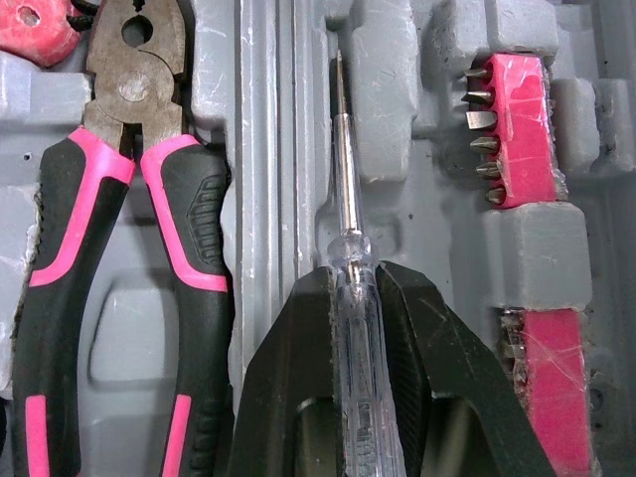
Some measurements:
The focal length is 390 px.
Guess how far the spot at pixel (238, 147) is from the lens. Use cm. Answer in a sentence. The range from the camera to the spot at pixel (238, 147) is 11.0 cm.
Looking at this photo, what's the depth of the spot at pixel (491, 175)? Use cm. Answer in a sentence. The camera depth at the spot at pixel (491, 175) is 11.5 cm.
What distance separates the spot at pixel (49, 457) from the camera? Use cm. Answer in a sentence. The distance from the camera to the spot at pixel (49, 457) comes out to 9.7 cm.
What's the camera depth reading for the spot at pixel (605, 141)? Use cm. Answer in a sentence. Relative to the camera, the spot at pixel (605, 141) sits at a depth of 12.1 cm.
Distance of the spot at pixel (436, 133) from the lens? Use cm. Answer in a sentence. The estimated depth of the spot at pixel (436, 133) from the camera is 12.0 cm.
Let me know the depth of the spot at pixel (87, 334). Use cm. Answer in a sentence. The range from the camera to the spot at pixel (87, 334) is 10.5 cm.
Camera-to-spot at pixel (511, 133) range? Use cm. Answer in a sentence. The spot at pixel (511, 133) is at a depth of 11.3 cm.
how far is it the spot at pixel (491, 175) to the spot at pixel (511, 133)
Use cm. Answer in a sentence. The straight-line distance between the spot at pixel (491, 175) and the spot at pixel (511, 133) is 1.3 cm.
